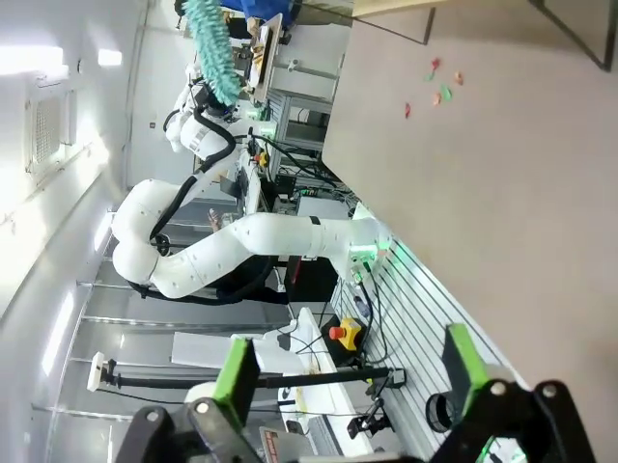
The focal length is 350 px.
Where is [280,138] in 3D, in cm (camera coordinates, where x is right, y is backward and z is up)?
(-11.8, -194.2, 58.0)

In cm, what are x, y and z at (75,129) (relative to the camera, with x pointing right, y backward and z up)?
(-209.7, -269.1, 102.8)

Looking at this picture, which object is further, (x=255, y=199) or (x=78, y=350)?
(x=78, y=350)

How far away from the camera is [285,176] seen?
2.228 metres

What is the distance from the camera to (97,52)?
9.654ft

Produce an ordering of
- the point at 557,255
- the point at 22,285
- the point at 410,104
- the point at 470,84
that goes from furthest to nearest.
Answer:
the point at 22,285
the point at 410,104
the point at 470,84
the point at 557,255

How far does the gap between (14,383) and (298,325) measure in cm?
235.2

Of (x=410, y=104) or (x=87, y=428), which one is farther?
(x=87, y=428)

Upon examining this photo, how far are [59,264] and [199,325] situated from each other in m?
1.684

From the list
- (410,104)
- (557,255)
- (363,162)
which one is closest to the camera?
(557,255)

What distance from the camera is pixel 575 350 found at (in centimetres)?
27.8

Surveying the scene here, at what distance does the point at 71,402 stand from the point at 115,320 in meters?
1.138

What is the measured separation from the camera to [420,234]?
0.584 meters

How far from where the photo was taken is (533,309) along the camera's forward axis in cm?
34.5

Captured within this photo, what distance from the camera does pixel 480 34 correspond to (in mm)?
420

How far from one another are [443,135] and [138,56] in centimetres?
494.8

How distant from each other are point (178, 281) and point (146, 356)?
2.979 metres

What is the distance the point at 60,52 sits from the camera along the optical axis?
7.167 feet

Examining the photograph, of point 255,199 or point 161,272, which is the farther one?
point 255,199

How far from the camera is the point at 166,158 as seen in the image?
493.4 cm

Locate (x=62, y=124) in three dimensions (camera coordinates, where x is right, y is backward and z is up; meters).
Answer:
(-2.120, -2.495, 1.023)

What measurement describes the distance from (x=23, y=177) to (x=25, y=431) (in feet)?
6.454

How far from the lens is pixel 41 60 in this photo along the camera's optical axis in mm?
1913
